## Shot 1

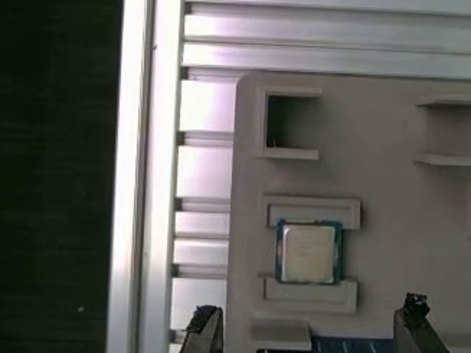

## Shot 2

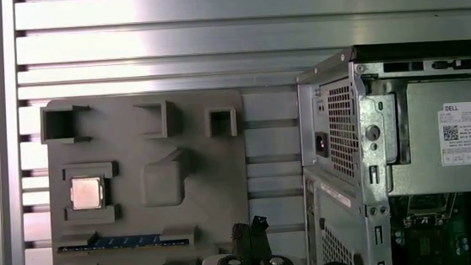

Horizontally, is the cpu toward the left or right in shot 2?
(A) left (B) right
A
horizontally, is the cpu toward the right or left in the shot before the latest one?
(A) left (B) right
B
